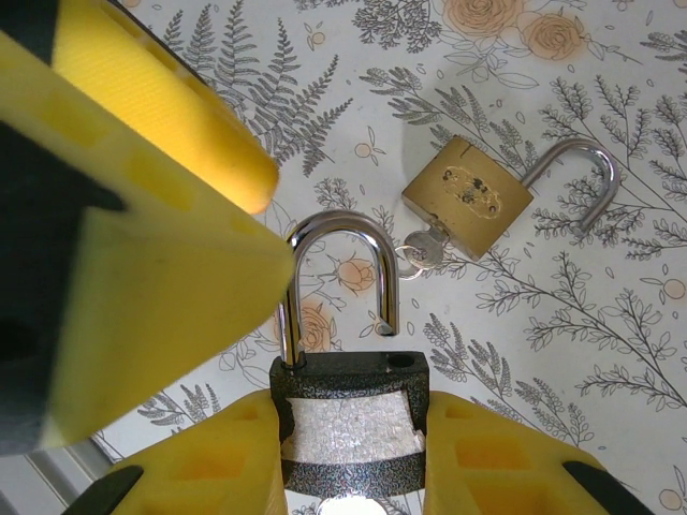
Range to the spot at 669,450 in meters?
0.178 meters

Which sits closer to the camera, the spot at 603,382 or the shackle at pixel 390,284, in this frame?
the shackle at pixel 390,284

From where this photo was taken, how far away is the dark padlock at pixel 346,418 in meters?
0.081 meters

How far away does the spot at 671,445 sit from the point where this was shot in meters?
0.178 meters

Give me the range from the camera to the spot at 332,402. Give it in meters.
0.081 meters

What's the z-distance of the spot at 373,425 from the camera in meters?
0.081 meters

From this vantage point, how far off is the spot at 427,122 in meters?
0.218 meters

